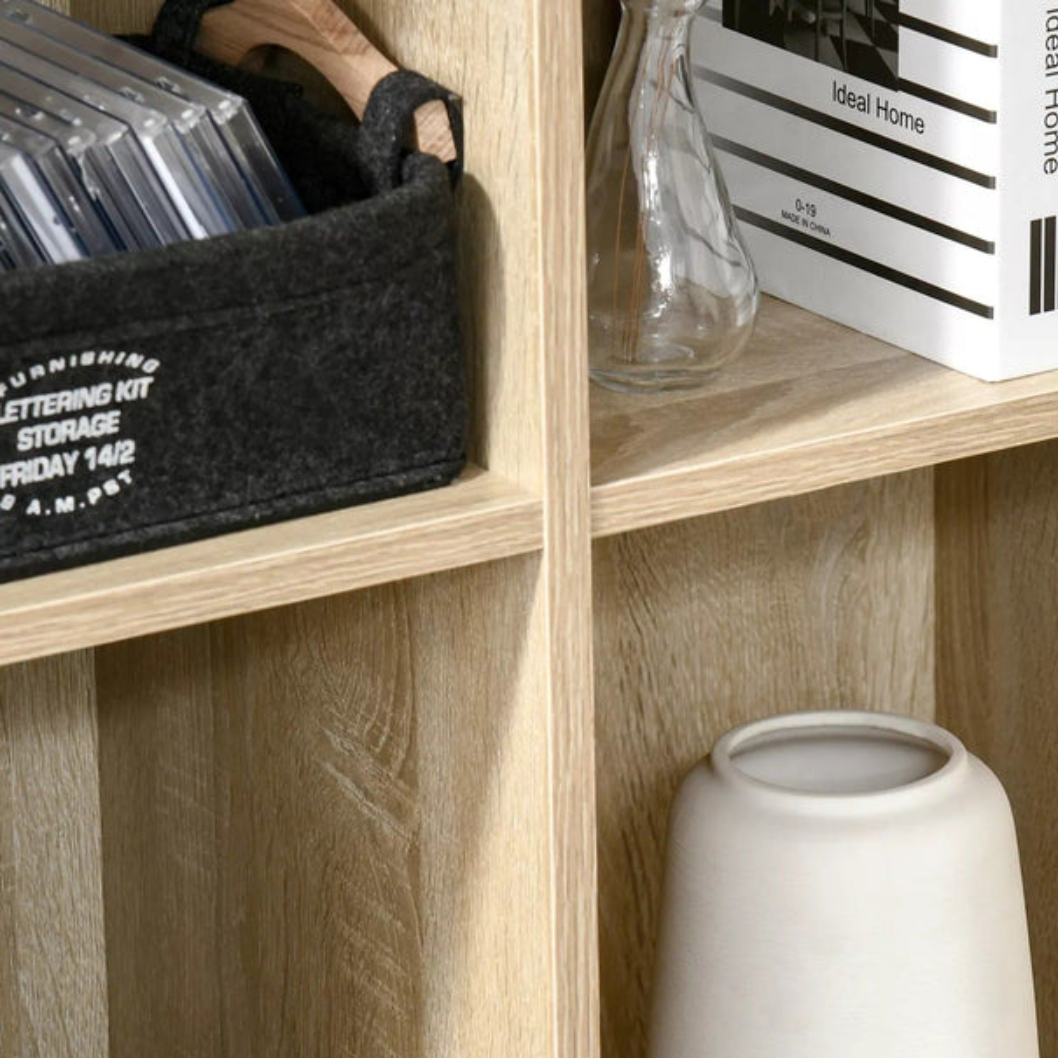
Q: Measure the white ceramic vase at pixel (842, 988) to the vase rim opening at pixel (838, 758), straight line.
A) 0.108 m B) 0.155 m
A: A
Q: Say the depth of the vase rim opening at pixel (838, 758).
A) 2.407 m B) 1.201 m
A: B
Q: Compared to the point at (123, 408), how much farther from the lens is the point at (852, 777)?
A) 0.424 m B) 0.682 m C) 0.263 m
A: C
Q: Identify whichever of the point at (691, 635) and the point at (864, 201) lies farther from the camera.
A) the point at (864, 201) B) the point at (691, 635)
A: B
Q: If you measured straight from the point at (864, 201) to the point at (691, 635) with a ruler, what would you get?
A) 0.789 m B) 0.253 m C) 0.447 m
A: B
Q: So how far is the point at (123, 408) from the point at (852, 777)?
A) 0.517 m B) 0.356 m C) 0.245 m
A: B
Q: The white ceramic vase at pixel (842, 988) — depth?
A) 2.172 m B) 1.118 m
A: B
